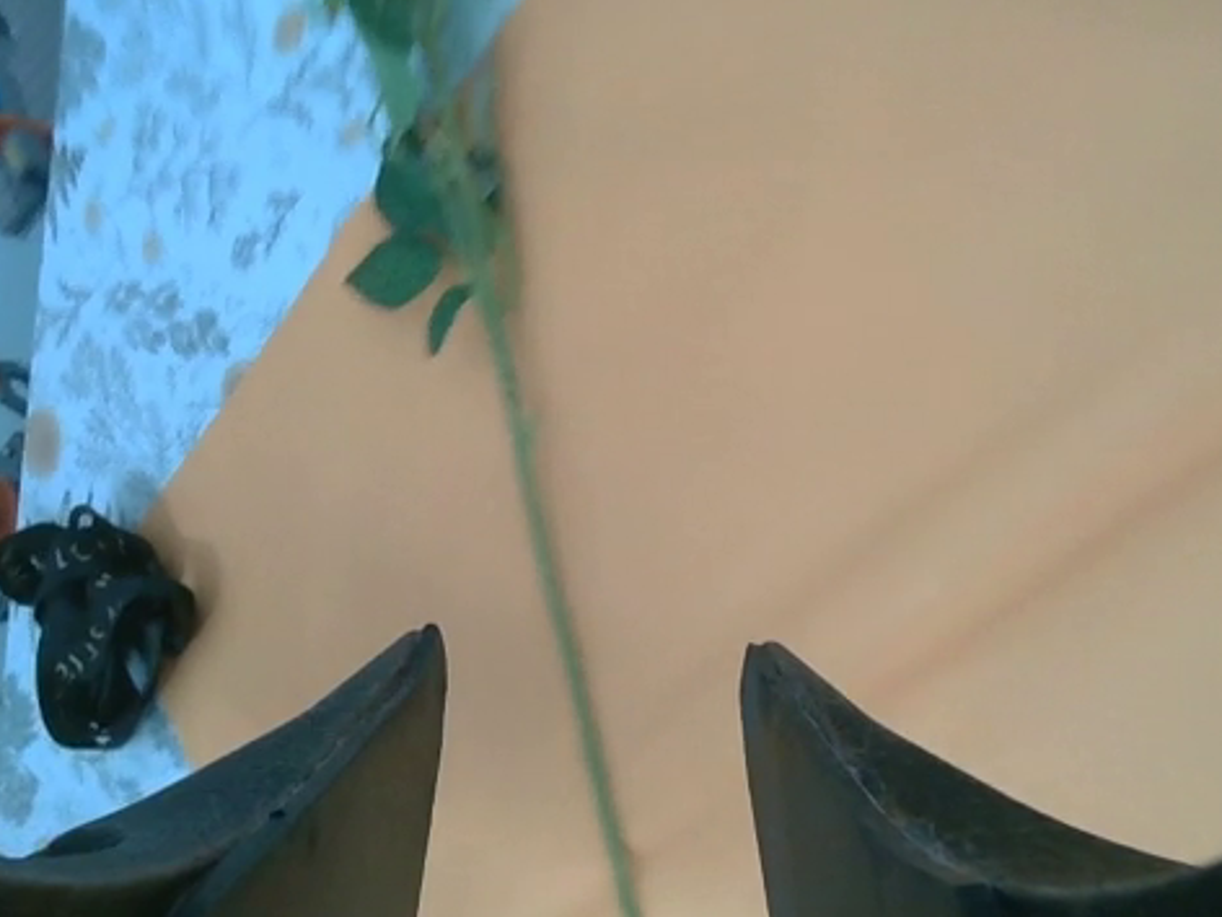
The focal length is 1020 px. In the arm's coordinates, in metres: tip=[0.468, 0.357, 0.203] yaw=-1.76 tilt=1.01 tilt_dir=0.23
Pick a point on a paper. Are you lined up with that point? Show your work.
Paper: pixel (1013, 301)
Going straight down, the gripper lands at: (945, 603)
Offset right in the image: about 0.021 m
Offset up in the image: about 0.088 m
Image right, in the arm's axes = (cos(yaw), sin(yaw)) = (cos(-1.76), sin(-1.76)) = (-0.188, -0.982)
Image up, in the arm's axes = (-sin(yaw), cos(yaw)) = (0.982, -0.188)
Move = offset right * image right + offset up * image up = 0.021 * (-0.188, -0.982) + 0.088 * (0.982, -0.188) = (0.082, -0.037) m
New position = tip + move = (0.468, 0.357) + (0.082, -0.037) = (0.550, 0.320) m
Length of the move = sqrt(0.082^2 + (-0.037)^2) = 0.090 m
Lined up (within 0.02 m)? 0.090 >= 0.02, so no
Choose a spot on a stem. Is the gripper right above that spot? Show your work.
Stem: pixel (526, 483)
Going straight down, the gripper lands at: (945, 603)
Offset right in the image: about -0.157 m
Offset up in the image: about 0.041 m
Image right, in the arm's axes = (cos(yaw), sin(yaw)) = (cos(-1.76), sin(-1.76)) = (-0.188, -0.982)
Image up, in the arm's axes = (-sin(yaw), cos(yaw)) = (0.982, -0.188)
Move = offset right * image right + offset up * image up = -0.157 * (-0.188, -0.982) + 0.041 * (0.982, -0.188) = (0.070, 0.146) m
New position = tip + move = (0.468, 0.357) + (0.070, 0.146) = (0.538, 0.503) m
Length of the move = sqrt(0.070^2 + 0.146^2) = 0.162 m
Lined up (within 0.02 m)? 0.162 >= 0.02, so no
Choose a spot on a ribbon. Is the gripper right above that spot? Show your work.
Ribbon: pixel (94, 625)
Going straight down, the gripper lands at: (945, 603)
Offset right in the image: about -0.398 m
Offset up in the image: about -0.023 m
Image right, in the arm's axes = (cos(yaw), sin(yaw)) = (cos(-1.76), sin(-1.76)) = (-0.188, -0.982)
Image up, in the arm's axes = (-sin(yaw), cos(yaw)) = (0.982, -0.188)
Move = offset right * image right + offset up * image up = -0.398 * (-0.188, -0.982) + (-0.023) * (0.982, -0.188) = (0.052, 0.395) m
New position = tip + move = (0.468, 0.357) + (0.052, 0.395) = (0.520, 0.752) m
Length of the move = sqrt(0.052^2 + 0.395^2) = 0.398 m
Lined up (within 0.02 m)? 0.398 >= 0.02, so no
